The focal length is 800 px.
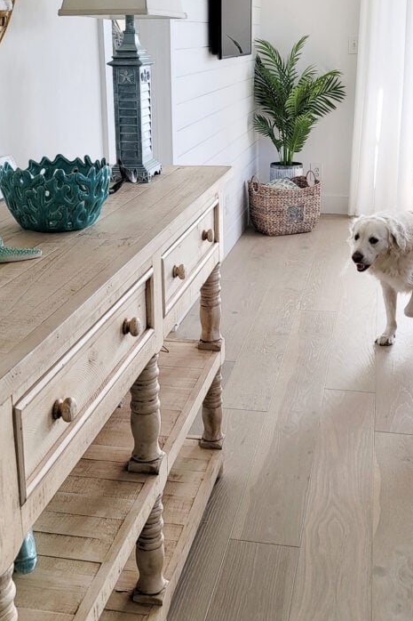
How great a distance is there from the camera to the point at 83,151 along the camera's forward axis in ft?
8.00

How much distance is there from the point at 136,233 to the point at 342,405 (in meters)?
1.65

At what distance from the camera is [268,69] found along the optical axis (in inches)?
226

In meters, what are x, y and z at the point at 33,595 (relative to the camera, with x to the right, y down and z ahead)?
(-0.28, 0.45, 1.28)

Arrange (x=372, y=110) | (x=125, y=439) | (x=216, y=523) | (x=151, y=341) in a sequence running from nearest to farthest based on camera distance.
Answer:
(x=151, y=341) < (x=125, y=439) < (x=216, y=523) < (x=372, y=110)

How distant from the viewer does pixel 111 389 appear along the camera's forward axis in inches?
50.2

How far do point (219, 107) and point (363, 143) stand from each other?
165cm

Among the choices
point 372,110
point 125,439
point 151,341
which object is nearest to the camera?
point 151,341

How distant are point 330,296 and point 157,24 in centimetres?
163

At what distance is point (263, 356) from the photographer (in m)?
3.34

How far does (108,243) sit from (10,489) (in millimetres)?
553

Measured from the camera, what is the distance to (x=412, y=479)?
239 cm

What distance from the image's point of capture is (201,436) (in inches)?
98.4

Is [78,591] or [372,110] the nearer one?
[78,591]

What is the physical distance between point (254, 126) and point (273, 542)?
4.21 metres

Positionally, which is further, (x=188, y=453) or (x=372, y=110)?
(x=372, y=110)

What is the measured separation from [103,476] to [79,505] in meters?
0.11

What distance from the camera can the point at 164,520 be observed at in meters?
1.97

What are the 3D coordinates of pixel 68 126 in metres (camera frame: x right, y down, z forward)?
(-0.40, -0.54, 2.32)

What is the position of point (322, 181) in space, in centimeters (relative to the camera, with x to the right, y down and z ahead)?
(90, -100, 614)

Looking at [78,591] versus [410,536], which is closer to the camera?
[78,591]

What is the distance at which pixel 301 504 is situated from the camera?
2.27 metres

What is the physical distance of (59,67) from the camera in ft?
7.26
